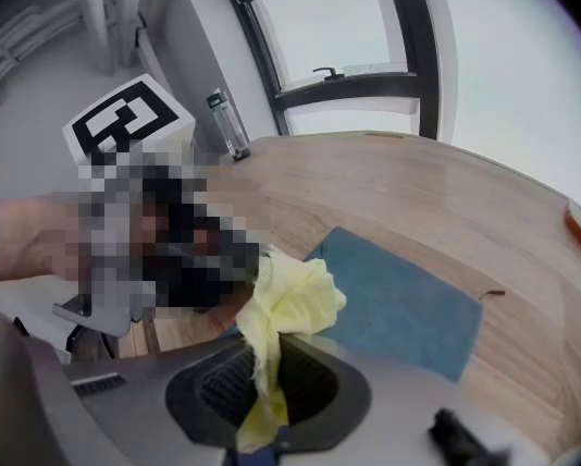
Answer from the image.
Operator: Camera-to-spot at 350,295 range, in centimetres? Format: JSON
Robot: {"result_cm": 11.6}
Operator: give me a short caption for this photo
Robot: tidying up a wooden tabletop
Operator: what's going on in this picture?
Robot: a gripper holds a crumpled yellow cloth over a wooden table with a flat blue rectangle on it, while a hand with a blurred-out device reaches in from the left.
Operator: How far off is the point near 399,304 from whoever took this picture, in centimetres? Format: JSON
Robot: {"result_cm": 10.1}
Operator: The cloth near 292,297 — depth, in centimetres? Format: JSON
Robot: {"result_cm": 10.6}
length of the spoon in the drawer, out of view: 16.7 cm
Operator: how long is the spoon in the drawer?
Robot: the spoon in the drawer is 16.7 cm long.
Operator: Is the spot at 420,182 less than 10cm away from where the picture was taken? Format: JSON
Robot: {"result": false}
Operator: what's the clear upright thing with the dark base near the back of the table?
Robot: looks like a clear bottle or tube
